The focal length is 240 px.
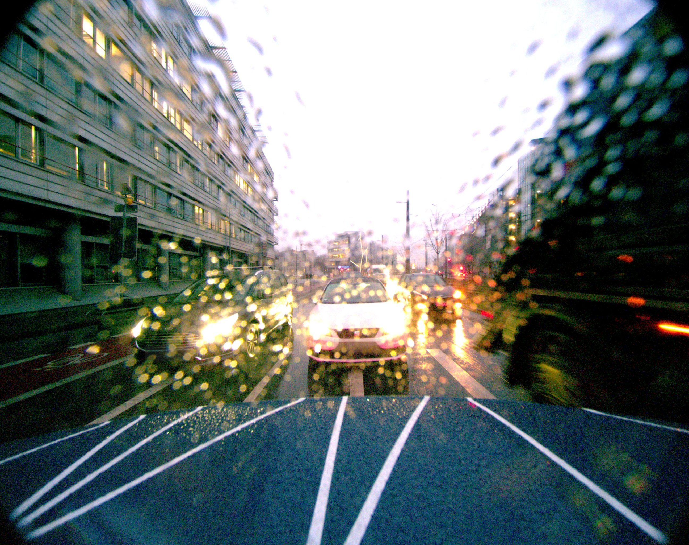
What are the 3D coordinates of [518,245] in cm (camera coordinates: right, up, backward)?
(170, 29, -238)

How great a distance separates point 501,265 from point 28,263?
16.6m

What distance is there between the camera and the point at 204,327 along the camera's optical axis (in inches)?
151

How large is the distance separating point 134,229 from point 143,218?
4.62 m

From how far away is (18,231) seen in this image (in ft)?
31.2

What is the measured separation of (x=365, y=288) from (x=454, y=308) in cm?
484

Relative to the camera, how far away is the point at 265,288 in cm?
593

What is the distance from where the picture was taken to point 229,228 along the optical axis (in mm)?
27150

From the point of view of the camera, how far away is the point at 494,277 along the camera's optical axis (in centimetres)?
282

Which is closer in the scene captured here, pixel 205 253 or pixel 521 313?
pixel 521 313

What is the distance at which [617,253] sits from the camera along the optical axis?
6.14 ft

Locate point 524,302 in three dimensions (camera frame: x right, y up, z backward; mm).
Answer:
(1772, -272, -2406)

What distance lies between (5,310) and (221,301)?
31.3 feet

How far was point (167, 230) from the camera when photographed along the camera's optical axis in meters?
16.4

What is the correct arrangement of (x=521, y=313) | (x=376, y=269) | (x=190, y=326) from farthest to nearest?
(x=376, y=269) > (x=190, y=326) > (x=521, y=313)

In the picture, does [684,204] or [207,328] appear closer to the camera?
[684,204]

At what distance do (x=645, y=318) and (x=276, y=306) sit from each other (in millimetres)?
5595

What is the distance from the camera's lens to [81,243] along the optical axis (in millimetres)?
11724

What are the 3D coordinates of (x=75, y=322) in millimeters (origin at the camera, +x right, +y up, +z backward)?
(-10088, -1756, -9038)

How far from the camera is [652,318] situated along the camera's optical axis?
1423 mm

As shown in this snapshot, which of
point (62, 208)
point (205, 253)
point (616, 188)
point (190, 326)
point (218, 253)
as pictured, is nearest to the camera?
point (616, 188)

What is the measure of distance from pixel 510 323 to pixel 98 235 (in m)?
18.5

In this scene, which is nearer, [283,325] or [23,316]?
[283,325]
